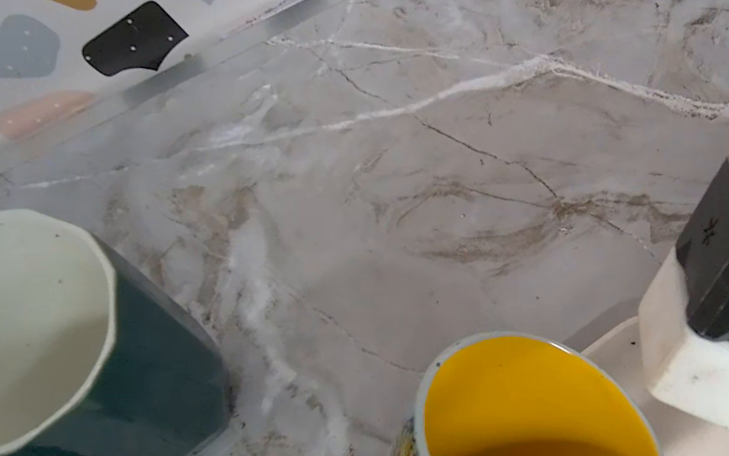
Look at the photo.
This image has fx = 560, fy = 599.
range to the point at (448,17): 405 mm
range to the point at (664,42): 360 mm
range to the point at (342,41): 414 mm
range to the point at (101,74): 448 mm
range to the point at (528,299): 303 mm
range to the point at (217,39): 460 mm
